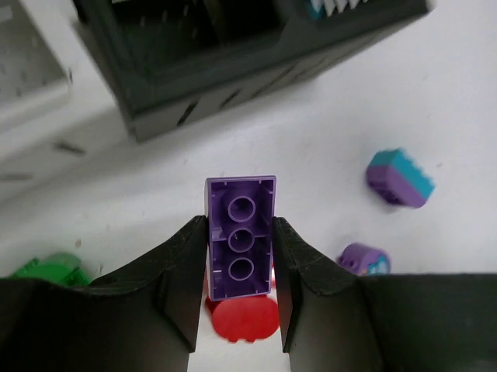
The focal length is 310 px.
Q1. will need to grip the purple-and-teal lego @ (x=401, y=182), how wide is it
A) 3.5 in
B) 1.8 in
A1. B)

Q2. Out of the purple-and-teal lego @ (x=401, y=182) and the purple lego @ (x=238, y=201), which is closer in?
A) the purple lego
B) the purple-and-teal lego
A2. A)

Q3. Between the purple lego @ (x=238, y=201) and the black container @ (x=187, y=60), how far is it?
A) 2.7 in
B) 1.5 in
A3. A)

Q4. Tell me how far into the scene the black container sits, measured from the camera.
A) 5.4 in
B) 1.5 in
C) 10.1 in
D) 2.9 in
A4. A)

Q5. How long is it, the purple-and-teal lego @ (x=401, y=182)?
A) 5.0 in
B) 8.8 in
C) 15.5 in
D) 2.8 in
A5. D)

